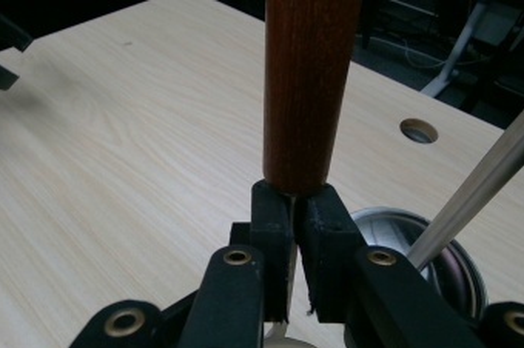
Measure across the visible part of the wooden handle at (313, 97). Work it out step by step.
Physical size ≈ 1.8 cm
Edge pixels: (266, 96), (341, 98)
Size in the image = √((341 − 266)² + (98 − 96)²) = 75 px
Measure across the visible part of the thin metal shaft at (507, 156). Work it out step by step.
Physical size ≈ 1.8 cm
Edge pixels: (494, 145), (520, 167)
Size in the image = √((520 − 494)² + (167 − 145)²) = 34 px
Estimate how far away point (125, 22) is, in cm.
58.2
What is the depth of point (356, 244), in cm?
7.5
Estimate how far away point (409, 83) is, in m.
1.616
